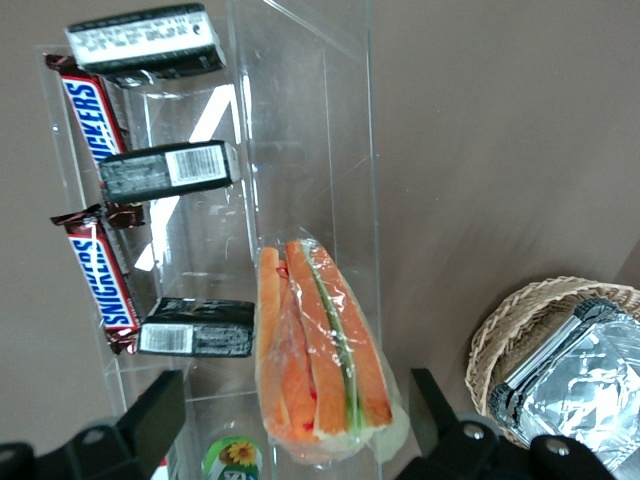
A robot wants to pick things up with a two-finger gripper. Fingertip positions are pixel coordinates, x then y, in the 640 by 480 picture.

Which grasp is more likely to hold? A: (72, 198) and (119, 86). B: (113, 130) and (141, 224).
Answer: B

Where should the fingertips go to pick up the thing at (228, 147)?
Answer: [[170, 128], [188, 208]]

